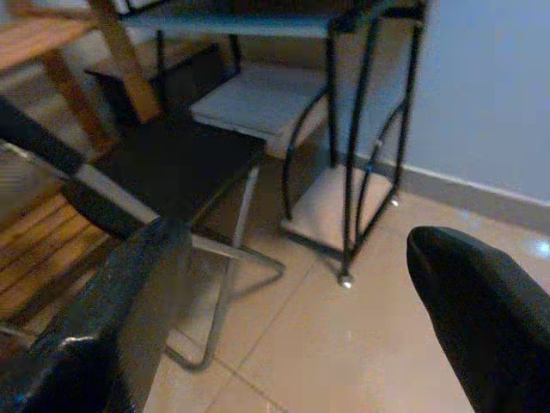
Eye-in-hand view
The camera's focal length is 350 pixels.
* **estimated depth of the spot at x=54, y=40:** 32.0 in
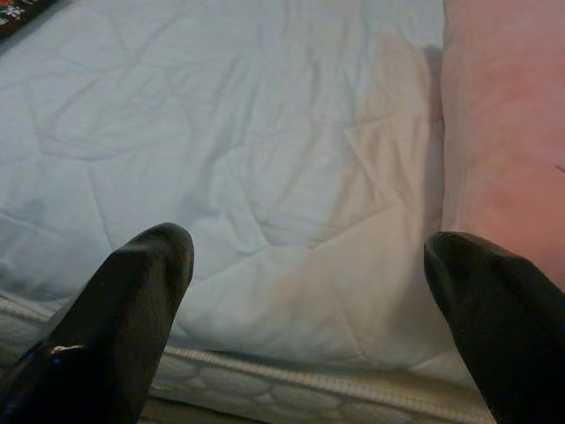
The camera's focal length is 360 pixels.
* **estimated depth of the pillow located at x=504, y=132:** 9.5 in
